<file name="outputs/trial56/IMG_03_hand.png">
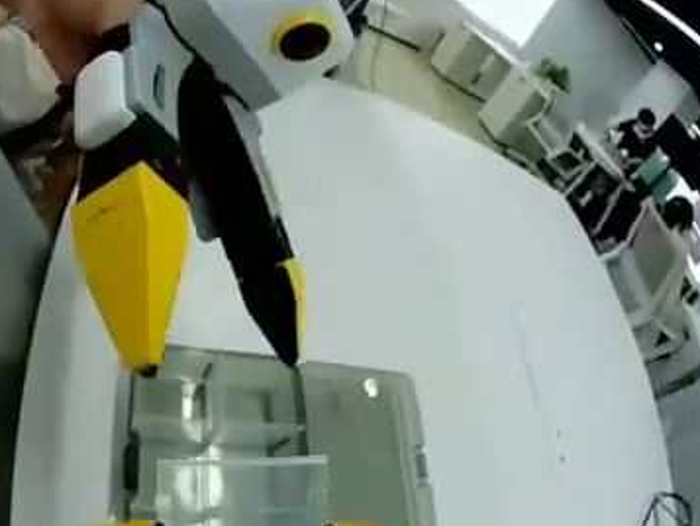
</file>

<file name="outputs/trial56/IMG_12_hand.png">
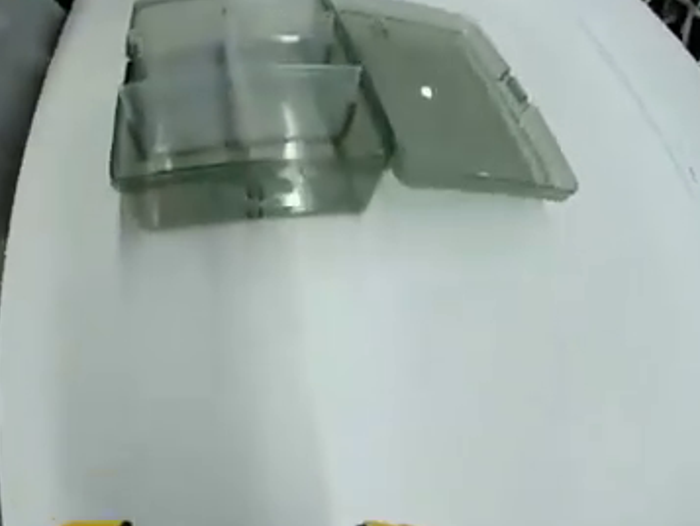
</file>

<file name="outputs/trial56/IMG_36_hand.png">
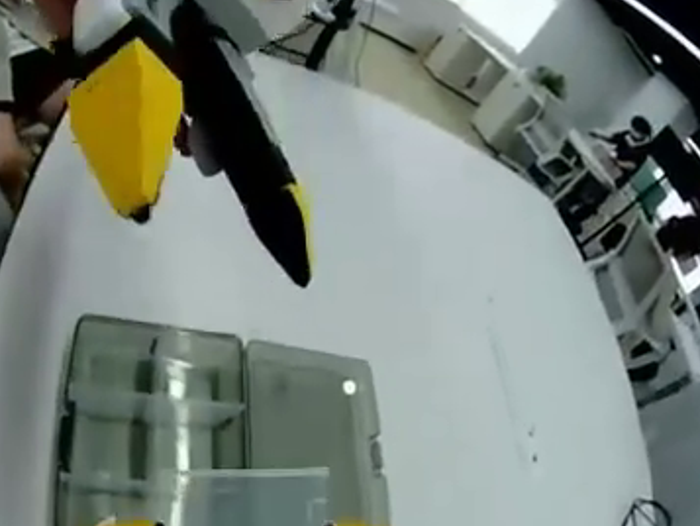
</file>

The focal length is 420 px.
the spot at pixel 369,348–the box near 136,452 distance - 24 centimeters
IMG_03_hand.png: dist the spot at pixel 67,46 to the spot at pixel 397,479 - 36 centimeters
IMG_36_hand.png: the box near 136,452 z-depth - 23 centimeters
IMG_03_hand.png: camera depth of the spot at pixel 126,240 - 7 centimeters
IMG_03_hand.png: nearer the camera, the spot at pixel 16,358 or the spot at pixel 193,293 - The spot at pixel 16,358
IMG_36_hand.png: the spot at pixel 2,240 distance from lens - 26 centimeters
